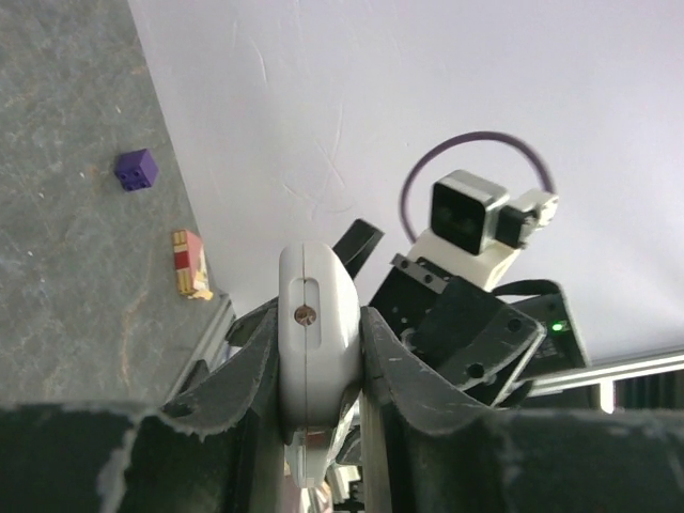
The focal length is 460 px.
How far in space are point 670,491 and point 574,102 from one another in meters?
0.831

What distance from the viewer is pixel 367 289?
2.770ft

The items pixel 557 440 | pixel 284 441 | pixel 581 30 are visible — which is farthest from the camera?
pixel 581 30

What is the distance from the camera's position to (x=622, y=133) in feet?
2.471

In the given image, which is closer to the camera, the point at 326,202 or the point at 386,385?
the point at 386,385

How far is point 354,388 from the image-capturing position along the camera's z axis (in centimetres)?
10.8

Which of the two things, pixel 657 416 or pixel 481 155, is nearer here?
pixel 657 416

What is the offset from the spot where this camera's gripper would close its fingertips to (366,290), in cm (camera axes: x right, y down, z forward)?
(4.9, 4.2, 69.6)

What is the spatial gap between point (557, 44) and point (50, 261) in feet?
2.431

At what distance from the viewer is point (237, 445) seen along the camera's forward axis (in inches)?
2.41

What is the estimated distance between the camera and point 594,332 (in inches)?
34.48

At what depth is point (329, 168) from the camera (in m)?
0.773

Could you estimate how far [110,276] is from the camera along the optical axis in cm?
46.7

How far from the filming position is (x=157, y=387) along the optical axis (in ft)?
1.705

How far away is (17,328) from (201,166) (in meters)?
0.477

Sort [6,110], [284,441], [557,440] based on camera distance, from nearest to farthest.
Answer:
[557,440] < [284,441] < [6,110]

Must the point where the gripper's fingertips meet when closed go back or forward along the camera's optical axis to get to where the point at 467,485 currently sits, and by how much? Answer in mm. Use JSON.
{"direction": "back", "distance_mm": 105}

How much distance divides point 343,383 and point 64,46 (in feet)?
1.721

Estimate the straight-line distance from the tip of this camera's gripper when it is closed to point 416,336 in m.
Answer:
0.144

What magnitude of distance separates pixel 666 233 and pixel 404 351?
0.897 metres

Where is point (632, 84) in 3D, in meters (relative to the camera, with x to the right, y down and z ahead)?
(0.455, -0.269, 0.729)

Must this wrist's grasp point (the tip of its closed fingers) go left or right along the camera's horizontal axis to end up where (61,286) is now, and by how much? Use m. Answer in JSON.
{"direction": "left", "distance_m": 0.236}

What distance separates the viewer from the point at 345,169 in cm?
77.4

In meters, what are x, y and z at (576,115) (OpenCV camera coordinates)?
(0.376, -0.225, 0.745)

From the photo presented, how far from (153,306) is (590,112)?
715 millimetres

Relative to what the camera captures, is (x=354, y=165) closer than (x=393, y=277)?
No

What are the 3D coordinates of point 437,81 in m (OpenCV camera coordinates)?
(0.151, -0.276, 0.731)
